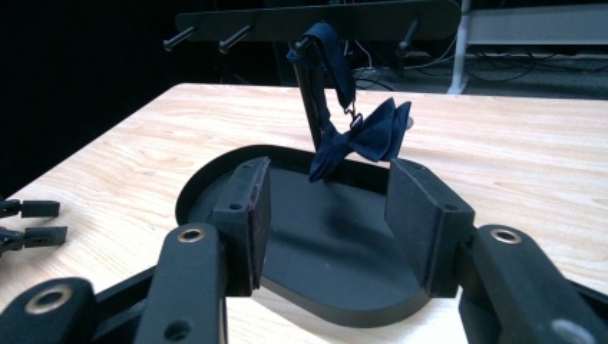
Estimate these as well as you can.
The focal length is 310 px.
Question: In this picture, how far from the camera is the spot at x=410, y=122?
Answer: 42.0cm

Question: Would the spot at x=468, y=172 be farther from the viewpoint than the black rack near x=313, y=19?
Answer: yes

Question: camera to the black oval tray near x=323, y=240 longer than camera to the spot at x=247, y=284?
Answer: yes

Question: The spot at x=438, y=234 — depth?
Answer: 7.4cm

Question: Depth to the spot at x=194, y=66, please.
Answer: 145.2cm

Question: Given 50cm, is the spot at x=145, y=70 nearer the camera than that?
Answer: no

